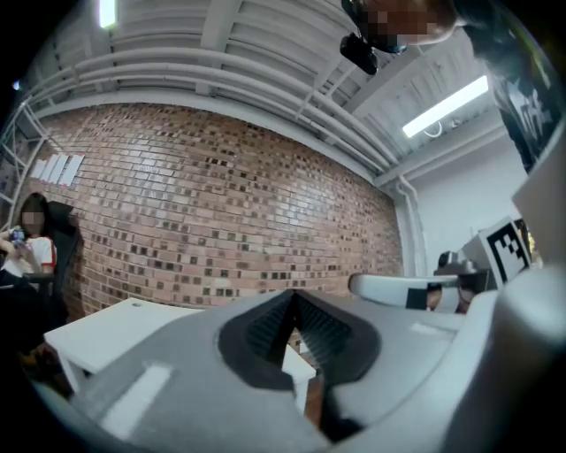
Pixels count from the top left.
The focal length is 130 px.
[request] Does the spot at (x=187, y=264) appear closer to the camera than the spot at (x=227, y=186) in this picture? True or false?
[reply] True
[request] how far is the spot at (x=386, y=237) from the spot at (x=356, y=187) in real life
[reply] About 0.852 metres
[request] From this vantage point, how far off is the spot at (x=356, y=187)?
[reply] About 1.545 metres
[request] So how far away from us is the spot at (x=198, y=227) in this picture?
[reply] About 0.698 metres
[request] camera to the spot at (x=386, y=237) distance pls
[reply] About 1.642 metres
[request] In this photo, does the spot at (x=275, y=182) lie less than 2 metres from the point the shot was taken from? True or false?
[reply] True
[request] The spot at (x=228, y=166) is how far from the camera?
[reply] About 0.861 metres
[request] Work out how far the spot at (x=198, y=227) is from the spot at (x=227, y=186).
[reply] About 0.330 metres
